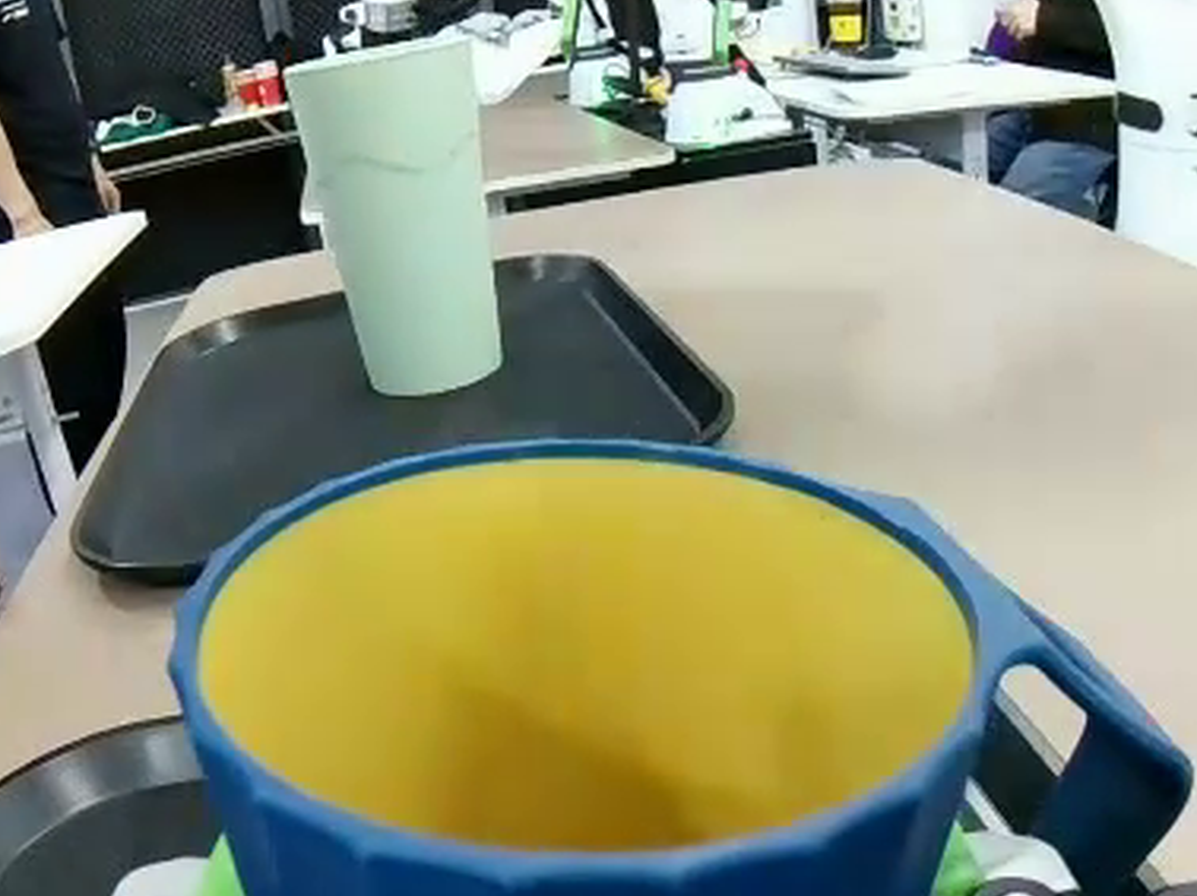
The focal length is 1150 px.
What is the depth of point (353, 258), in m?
0.508
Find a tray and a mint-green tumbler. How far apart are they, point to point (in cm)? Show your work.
Tray: pixel (254, 406), depth ≈ 54.1 cm
Mint-green tumbler: pixel (387, 121), depth ≈ 47.3 cm
Offset across the image ≈ 14.2 cm
Depth offset = 54.1 - 47.3 = 6.8 cm
Total distance = sqrt(offset across the image^2 + depth offset^2) = sqrt(14.2^2 + 6.8^2) = 15.7 cm
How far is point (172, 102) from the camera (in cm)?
419.5
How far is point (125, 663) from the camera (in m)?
0.342
